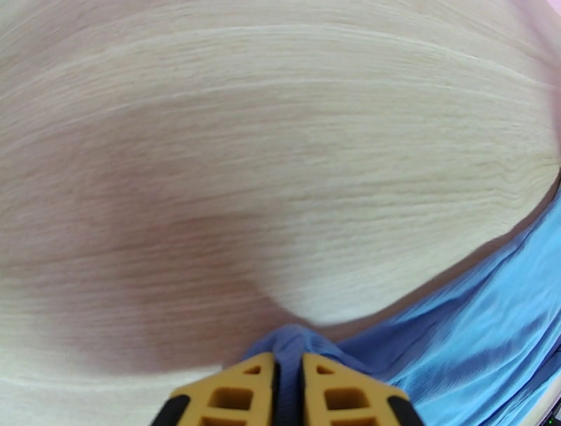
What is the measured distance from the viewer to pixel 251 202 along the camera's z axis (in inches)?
3.94

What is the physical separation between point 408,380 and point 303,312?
2.78 inches

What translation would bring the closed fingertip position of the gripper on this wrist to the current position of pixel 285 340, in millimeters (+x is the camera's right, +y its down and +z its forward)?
(-2, -5, 8)

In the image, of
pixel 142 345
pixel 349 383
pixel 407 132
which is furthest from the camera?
pixel 407 132

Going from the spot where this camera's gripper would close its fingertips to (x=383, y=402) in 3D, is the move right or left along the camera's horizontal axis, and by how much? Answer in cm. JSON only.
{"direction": "right", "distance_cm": 2.2}

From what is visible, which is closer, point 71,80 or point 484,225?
point 71,80

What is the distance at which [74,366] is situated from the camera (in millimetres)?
85

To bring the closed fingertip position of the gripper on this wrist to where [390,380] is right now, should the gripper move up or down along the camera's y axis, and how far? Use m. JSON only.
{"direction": "down", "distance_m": 0.024}

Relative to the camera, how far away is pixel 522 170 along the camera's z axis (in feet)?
0.463

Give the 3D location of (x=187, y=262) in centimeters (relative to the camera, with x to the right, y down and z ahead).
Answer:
(-3.3, 1.5, 9.6)

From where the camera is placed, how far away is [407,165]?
11.5cm

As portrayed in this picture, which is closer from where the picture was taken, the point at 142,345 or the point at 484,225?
the point at 142,345

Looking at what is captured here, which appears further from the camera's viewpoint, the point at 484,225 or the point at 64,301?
the point at 484,225

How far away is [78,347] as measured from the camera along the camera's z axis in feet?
0.280

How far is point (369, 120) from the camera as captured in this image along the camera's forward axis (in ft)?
0.360

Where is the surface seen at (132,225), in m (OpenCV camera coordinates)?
(-0.052, 0.002, 0.090)

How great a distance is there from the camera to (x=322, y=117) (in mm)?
105

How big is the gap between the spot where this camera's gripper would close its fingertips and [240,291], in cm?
3.1

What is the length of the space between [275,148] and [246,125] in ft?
0.043

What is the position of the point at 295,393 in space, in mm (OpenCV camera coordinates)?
(3, 52, 76)

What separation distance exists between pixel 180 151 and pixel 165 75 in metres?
0.030

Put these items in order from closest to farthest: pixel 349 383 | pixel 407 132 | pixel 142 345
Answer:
pixel 349 383 < pixel 142 345 < pixel 407 132

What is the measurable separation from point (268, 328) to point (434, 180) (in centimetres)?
9.5

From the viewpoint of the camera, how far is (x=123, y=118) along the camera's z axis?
0.285 ft

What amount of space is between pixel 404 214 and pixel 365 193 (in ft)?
0.070

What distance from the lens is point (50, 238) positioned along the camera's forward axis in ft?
0.268

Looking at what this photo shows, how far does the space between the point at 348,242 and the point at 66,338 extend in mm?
121
